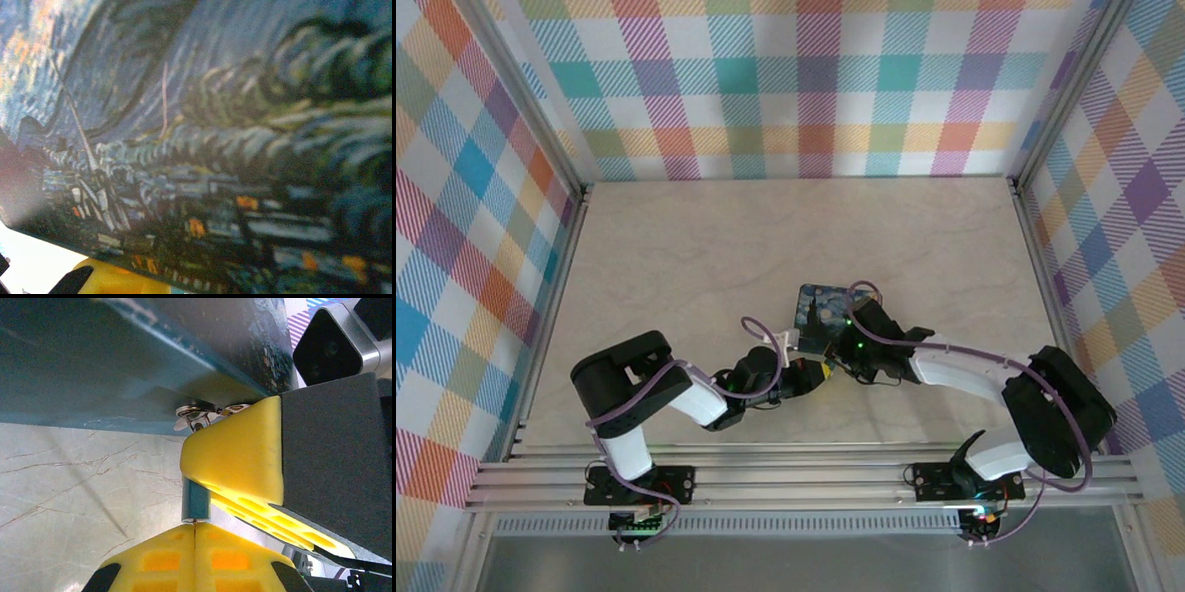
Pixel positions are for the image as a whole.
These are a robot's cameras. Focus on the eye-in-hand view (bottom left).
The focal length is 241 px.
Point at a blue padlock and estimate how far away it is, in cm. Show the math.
Location: (196, 505)
Endpoints: (196, 482), (196, 521)
Apparent size = 521 - 482 = 39 px
Physical size ~ 1.4 cm
Distance from the camera = focal length * physical size / apparent size = 241 * 1.4 / 39 = 8.7 cm
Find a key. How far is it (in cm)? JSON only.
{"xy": [196, 414], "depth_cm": 10.4}
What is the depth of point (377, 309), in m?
0.11
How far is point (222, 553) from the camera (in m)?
0.07
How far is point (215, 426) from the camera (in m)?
0.09
